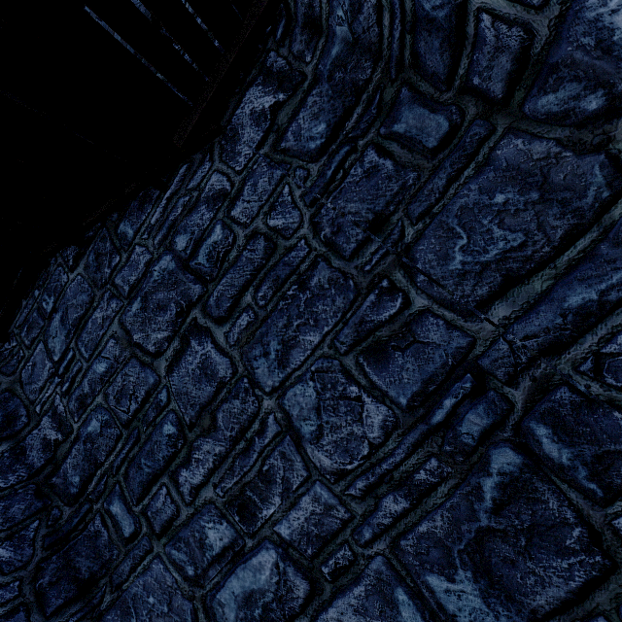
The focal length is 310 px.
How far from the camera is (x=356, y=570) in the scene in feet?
7.45

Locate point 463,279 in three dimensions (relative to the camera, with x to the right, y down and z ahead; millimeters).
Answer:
(1053, -219, 2152)

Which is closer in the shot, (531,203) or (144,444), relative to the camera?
(531,203)

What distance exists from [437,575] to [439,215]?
2455 millimetres

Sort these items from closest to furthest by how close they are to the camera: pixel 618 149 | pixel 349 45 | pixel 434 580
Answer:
pixel 618 149, pixel 434 580, pixel 349 45

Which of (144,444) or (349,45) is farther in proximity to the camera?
(144,444)

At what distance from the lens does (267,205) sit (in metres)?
2.88

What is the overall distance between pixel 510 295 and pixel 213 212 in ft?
8.87

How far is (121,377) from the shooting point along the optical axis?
3488 mm

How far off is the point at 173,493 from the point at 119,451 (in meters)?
0.87

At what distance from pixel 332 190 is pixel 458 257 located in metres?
1.15

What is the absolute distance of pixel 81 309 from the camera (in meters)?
3.91

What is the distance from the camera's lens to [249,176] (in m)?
3.00

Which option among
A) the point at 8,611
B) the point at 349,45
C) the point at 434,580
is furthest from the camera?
the point at 8,611

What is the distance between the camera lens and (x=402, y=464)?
2205 mm

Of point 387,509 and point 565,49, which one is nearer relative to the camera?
point 565,49

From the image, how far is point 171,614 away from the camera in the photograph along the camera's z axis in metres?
2.92

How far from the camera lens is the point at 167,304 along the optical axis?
3297mm

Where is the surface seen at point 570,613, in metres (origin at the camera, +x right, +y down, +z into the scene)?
(1.48, 1.72, 1.77)

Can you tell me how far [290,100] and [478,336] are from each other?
262 cm

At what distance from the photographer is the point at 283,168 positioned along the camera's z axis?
2.85m

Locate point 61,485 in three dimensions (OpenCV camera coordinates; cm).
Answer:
(-299, 209, 373)

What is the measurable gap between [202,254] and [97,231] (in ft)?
5.92
